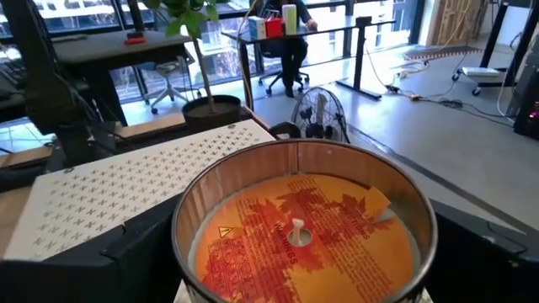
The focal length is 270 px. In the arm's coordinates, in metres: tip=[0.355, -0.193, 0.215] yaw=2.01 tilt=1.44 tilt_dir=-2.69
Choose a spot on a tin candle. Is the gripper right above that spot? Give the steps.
Tin candle: pixel (299, 231)
Where the gripper would land: (301, 199)
Error right in the picture ≈ -0.002 m
Error up in the picture ≈ -0.016 m
Picture right, in the arm's axes = (cos(yaw), sin(yaw)) = (cos(2.01), sin(2.01)) = (-0.425, 0.905)
Picture up, in the arm's axes = (-sin(yaw), cos(yaw)) = (-0.905, -0.425)
Move = error right × picture right + error up × picture up = -0.002 × (-0.425, 0.905) + (-0.016) × (-0.905, -0.425) = (0.015, 0.005) m
New position = tip + move = (0.355, -0.193) + (0.015, 0.005) = (0.370, -0.188) m
Distance to move = √(0.015² + 0.005²) = 0.016 m
Lined up (within 0.02 m)? 0.016 < 0.02, so yes
